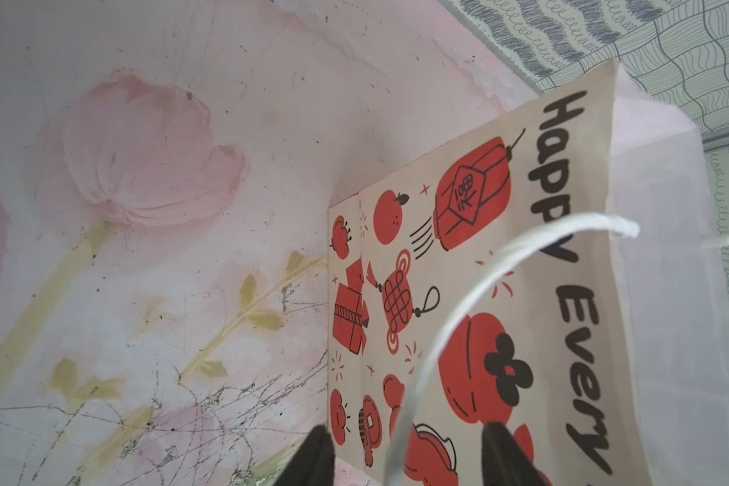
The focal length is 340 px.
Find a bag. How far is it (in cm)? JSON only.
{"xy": [593, 356], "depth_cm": 12.1}
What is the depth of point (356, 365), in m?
0.27
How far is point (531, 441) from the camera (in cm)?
14.4
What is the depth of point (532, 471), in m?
0.08
